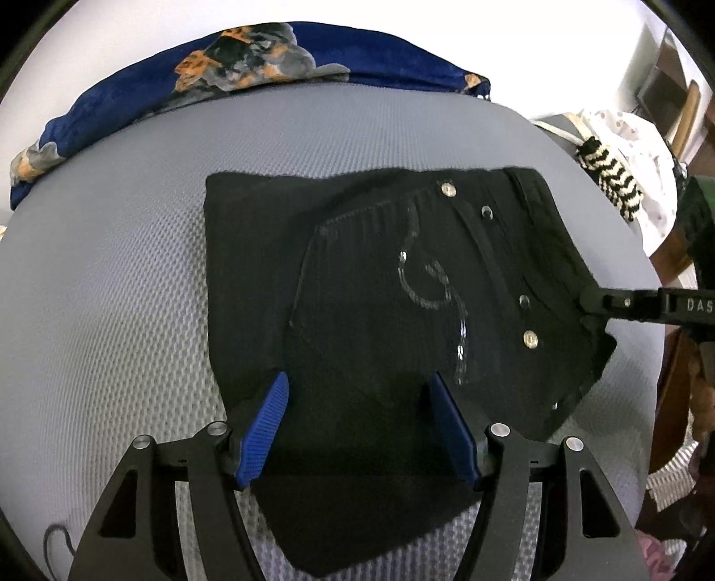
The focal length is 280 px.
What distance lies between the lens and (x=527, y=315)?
0.483 ft

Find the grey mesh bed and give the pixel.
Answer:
(111, 291)

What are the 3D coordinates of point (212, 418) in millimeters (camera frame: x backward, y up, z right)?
(-121, -61, -76)

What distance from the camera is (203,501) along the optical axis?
1.70 inches

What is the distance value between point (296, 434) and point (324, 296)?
2.65 inches

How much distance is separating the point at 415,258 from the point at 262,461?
0.121 meters

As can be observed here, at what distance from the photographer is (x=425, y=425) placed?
0.117 m

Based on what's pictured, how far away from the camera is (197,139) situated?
241 millimetres

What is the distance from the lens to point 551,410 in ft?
0.389

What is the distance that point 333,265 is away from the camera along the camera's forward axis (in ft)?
0.462

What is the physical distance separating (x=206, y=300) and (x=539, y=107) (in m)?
1.023

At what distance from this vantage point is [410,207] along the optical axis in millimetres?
156

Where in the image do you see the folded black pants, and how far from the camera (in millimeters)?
[393, 313], 135 millimeters

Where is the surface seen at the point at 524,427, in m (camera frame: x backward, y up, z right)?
(-0.116, -0.066, 0.088)

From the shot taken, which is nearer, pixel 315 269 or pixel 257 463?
pixel 257 463

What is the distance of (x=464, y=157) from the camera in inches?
11.26

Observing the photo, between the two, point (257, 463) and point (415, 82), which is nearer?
point (257, 463)

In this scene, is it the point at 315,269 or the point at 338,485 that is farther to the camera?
the point at 315,269

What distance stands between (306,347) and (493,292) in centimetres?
10.8
